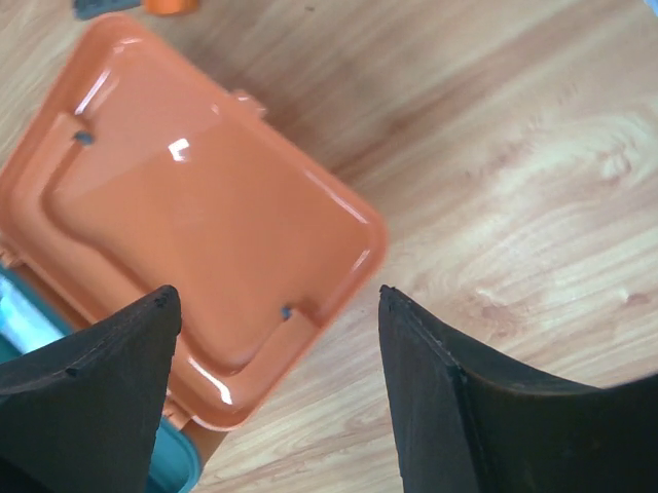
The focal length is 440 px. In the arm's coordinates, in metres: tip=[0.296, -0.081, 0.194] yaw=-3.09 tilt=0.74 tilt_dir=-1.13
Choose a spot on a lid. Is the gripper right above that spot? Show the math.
Lid: at (158, 192)
Going straight down, the gripper lands at: (344, 239)
Gap right in the picture ≈ -0.117 m
Gap up in the picture ≈ 0.024 m
Picture right, in the arm's axes = (cos(yaw), sin(yaw)) = (cos(-3.09), sin(-3.09)) = (-0.999, -0.052)
Picture up, in the arm's axes = (-sin(yaw), cos(yaw)) = (0.052, -0.999)
Move = gap right × picture right + gap up × picture up = -0.117 × (-0.999, -0.052) + 0.024 × (0.052, -0.999) = (0.118, -0.018) m
Target = tip + move = (0.296, -0.081) + (0.118, -0.018) = (0.414, -0.099) m
Distance to move = √(0.118² + (-0.018)²) = 0.119 m
Lined up (within 0.02 m)? 0.119 ≥ 0.02, so no
